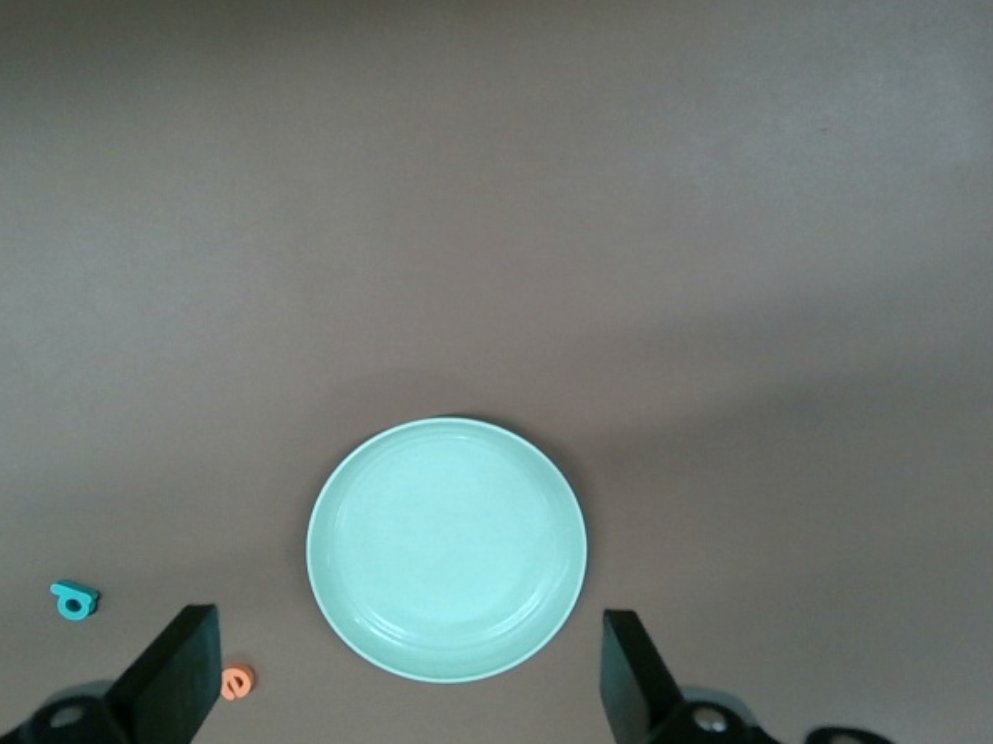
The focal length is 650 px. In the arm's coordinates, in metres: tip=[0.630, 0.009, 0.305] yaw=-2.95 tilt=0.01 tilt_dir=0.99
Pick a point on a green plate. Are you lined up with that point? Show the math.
Green plate: pixel (447, 548)
Spot straight below the gripper: (443, 423)
Gap right in the image ≈ 0.001 m
Gap up in the image ≈ -0.098 m
Image right, in the arm's axes = (cos(yaw), sin(yaw)) = (cos(-2.95), sin(-2.95)) = (-0.982, -0.190)
Image up, in the arm's axes = (-sin(yaw), cos(yaw)) = (0.190, -0.982)
Move = gap right * image right + gap up * image up = 0.001 * (-0.982, -0.190) + (-0.098) * (0.190, -0.982) = (-0.020, 0.096) m
Goal = tip + move = (0.630, 0.009) + (-0.020, 0.096) = (0.610, 0.105) m
Distance to move = sqrt((-0.020)^2 + 0.096^2) = 0.098 m
Lined up (within 0.02 m)? 0.098 >= 0.02, so no
